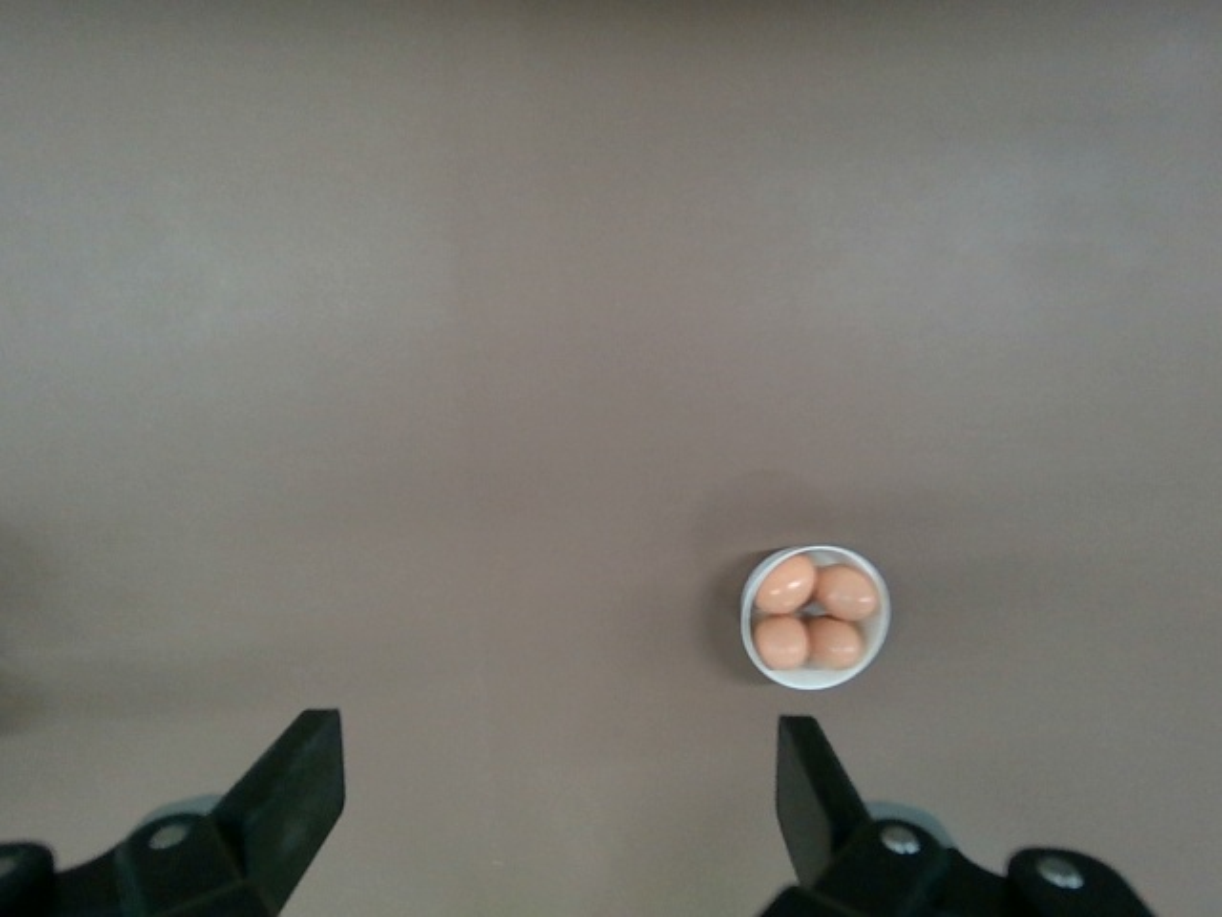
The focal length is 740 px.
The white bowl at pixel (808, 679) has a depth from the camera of 612 mm.
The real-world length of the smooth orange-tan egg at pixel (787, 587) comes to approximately 57 mm.
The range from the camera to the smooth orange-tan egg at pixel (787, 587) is 589 mm.
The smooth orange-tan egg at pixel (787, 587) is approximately 39 mm in width.
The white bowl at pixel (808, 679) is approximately 123 mm in width.
